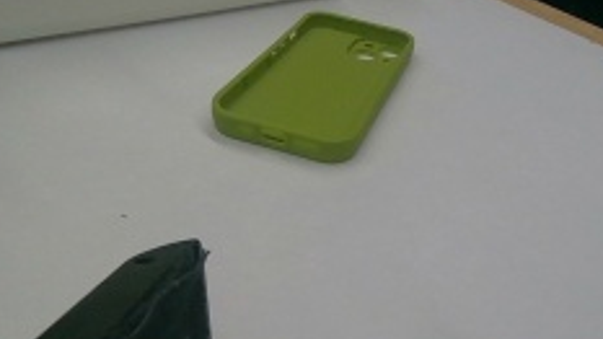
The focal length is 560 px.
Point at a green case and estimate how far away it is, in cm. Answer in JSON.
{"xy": [296, 107], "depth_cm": 30.3}
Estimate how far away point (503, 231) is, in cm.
25.4
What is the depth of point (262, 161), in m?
0.266
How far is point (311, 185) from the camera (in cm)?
25.8
